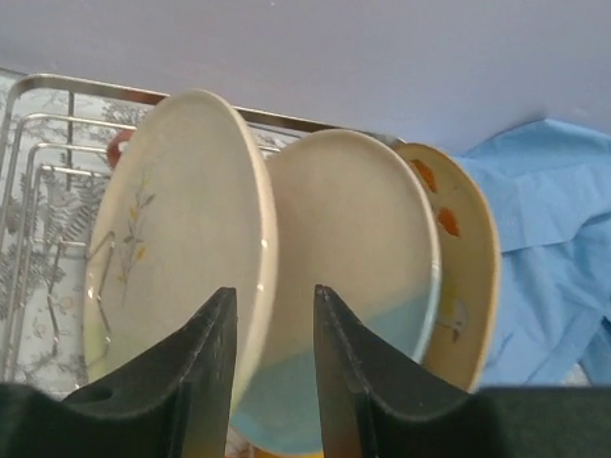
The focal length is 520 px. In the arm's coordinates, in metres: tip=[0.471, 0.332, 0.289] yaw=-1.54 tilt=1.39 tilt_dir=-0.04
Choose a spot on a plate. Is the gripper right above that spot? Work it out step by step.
Plate: at (183, 229)
Spot straight below the gripper: (150, 428)
Error right in the picture: about -0.010 m (measured parallel to the ground, though from here the point appears right of the landing spot)
Error up in the picture: about 0.085 m
Picture right, in the arm's axes = (cos(yaw), sin(yaw)) = (cos(-1.54), sin(-1.54)) = (0.031, -1.000)
Picture up, in the arm's axes = (-sin(yaw), cos(yaw)) = (1.000, 0.031)
Move = error right * picture right + error up * picture up = -0.010 * (0.031, -1.000) + 0.085 * (1.000, 0.031) = (0.085, 0.013) m
New position = tip + move = (0.471, 0.332) + (0.085, 0.013) = (0.556, 0.345) m
Length of the move = sqrt(0.085^2 + 0.013^2) = 0.086 m
Lined up (within 0.02 m)? 0.086 >= 0.02, so no
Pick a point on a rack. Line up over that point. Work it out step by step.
Rack: at (49, 170)
Spot straight below the gripper: (150, 428)
Error right in the picture: about -0.107 m
Error up in the picture: about 0.195 m
Picture right, in the arm's axes = (cos(yaw), sin(yaw)) = (cos(-1.54), sin(-1.54)) = (0.031, -1.000)
Picture up, in the arm's axes = (-sin(yaw), cos(yaw)) = (1.000, 0.031)
Move = error right * picture right + error up * picture up = -0.107 * (0.031, -1.000) + 0.195 * (1.000, 0.031) = (0.192, 0.113) m
New position = tip + move = (0.471, 0.332) + (0.192, 0.113) = (0.663, 0.445) m
Length of the move = sqrt(0.192^2 + 0.113^2) = 0.223 m
Lined up already (within 0.02 m)? 0.223 >= 0.02, so no
